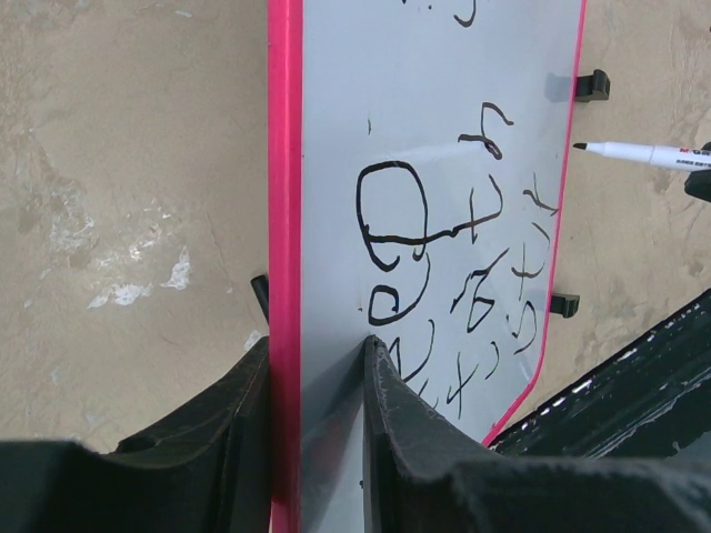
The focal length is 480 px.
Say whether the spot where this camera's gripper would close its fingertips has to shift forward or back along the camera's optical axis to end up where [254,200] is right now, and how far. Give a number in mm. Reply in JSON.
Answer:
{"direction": "forward", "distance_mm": 166}

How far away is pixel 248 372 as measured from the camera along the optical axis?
0.361 ft

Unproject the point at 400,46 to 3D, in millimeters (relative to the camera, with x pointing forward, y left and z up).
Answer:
(141, -13, 65)

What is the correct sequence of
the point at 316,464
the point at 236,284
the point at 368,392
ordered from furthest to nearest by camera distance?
the point at 236,284 > the point at 316,464 > the point at 368,392

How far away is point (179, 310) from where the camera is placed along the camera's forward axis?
0.318m

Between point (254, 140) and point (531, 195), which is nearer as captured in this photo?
point (531, 195)

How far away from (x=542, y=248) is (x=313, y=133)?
0.774ft

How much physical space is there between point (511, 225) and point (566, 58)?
0.122m

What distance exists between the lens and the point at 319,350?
125 millimetres

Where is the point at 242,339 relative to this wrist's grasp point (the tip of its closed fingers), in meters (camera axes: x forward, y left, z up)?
(0.182, 0.068, -0.025)

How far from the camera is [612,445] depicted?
0.404 m

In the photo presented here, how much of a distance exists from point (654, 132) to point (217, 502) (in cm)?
40.5

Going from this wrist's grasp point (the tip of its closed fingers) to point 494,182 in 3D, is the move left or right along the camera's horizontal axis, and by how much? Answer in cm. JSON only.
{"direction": "right", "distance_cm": 7.4}

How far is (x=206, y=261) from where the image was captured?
315mm

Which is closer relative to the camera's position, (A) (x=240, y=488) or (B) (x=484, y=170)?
(A) (x=240, y=488)

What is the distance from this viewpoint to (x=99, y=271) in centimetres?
30.4

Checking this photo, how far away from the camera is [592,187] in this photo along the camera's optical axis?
0.360m

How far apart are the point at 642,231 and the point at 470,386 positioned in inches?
9.34

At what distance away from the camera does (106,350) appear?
31.4 cm

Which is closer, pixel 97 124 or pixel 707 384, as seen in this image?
pixel 97 124

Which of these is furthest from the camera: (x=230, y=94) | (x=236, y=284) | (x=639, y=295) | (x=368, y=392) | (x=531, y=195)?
(x=639, y=295)

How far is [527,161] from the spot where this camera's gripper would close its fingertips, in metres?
0.169

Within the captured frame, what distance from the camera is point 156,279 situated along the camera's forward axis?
31.1cm

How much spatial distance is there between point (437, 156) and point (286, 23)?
0.080 m

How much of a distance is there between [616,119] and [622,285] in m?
0.129

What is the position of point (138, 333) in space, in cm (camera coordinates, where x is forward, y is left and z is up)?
(31.6, 14.6, -4.5)

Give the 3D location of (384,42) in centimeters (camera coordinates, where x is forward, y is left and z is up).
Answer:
(13.4, -0.8, 6.3)
